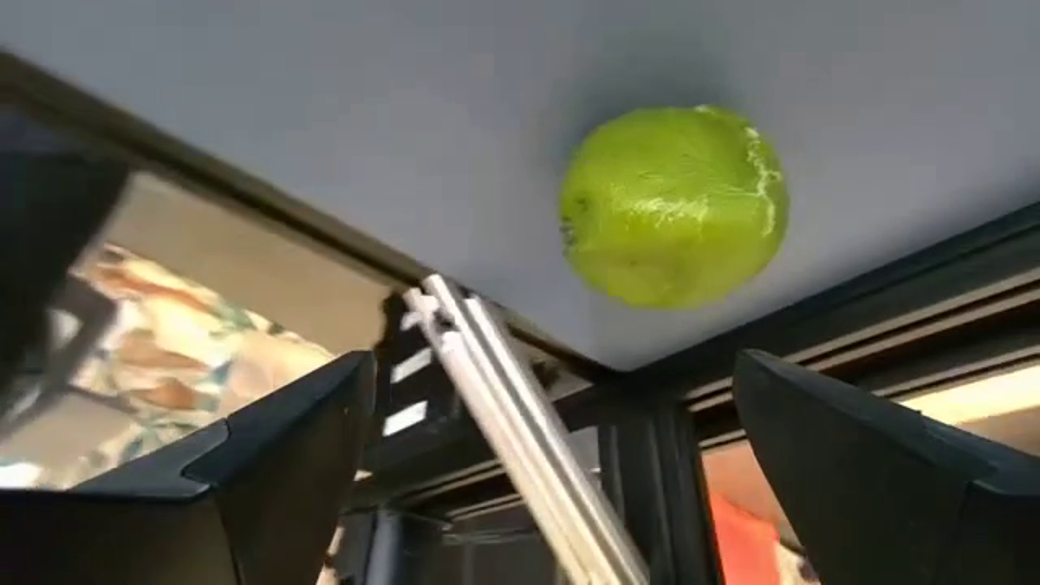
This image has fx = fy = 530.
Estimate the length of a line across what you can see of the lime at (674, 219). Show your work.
Physical size ≈ 5.1 cm
Opposite edges: (674, 108), (674, 307)
Apparent size = 307 - 108 = 199 px
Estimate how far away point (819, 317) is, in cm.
20.9
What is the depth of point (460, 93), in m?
0.14
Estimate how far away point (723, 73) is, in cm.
13.4
